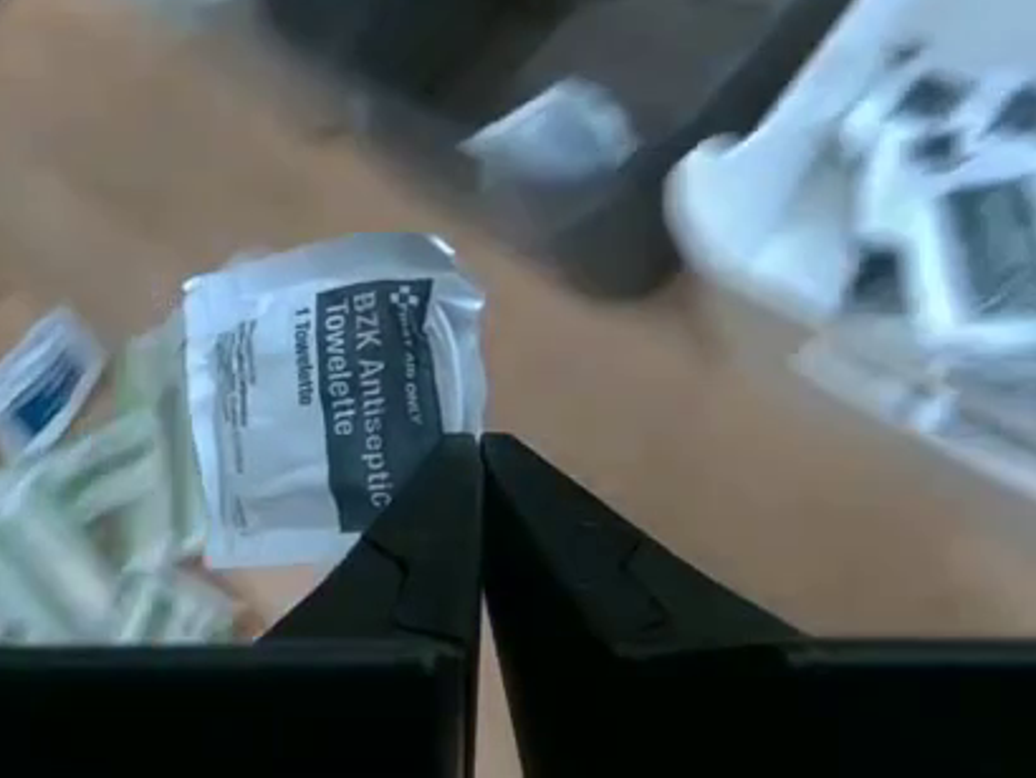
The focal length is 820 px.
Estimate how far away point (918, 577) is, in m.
0.198
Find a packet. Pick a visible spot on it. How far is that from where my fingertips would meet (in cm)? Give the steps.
Where the fingertips would meet: pixel (487, 465), depth ~ 10.9 cm
Packet: pixel (334, 359), depth ~ 12.6 cm
Forward = object depth - fingertip depth = 12.6 - 10.9 = 1.7 cm
Right of the fingertips ~ -2.2 cm
Down from the fingertips ~ -1.3 cm
Total distance = sqrt(forward**2 + right**2 + down**2) = sqrt(1.7**2 + (-2.2)**2 + (-1.3)**2) = 3.1 cm
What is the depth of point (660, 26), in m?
0.296
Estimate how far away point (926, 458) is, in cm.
18.9
